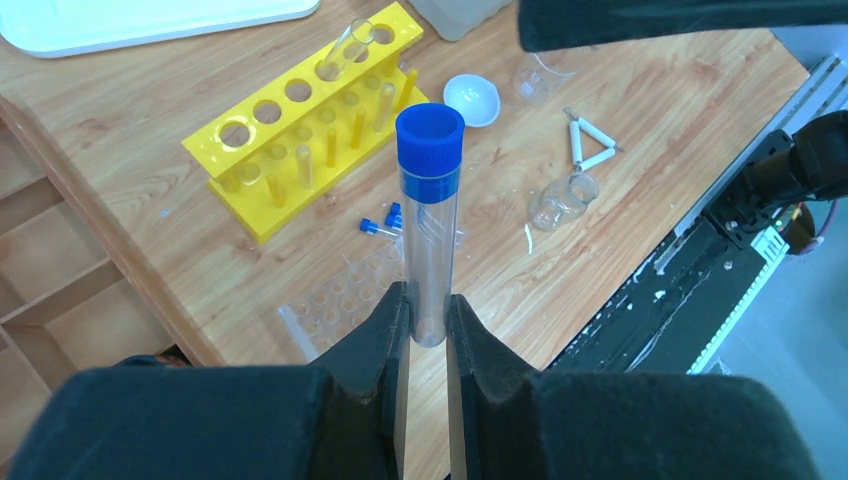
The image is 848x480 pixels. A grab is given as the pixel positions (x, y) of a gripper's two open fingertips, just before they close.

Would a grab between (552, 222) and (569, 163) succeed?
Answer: Yes

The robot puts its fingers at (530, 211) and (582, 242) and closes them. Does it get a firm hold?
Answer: No

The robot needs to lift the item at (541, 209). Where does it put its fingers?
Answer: [[541, 182], [593, 210]]

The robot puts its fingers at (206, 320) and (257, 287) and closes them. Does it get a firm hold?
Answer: No

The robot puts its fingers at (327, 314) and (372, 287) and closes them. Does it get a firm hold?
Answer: No

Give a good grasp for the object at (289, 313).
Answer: [[267, 339], [328, 303]]

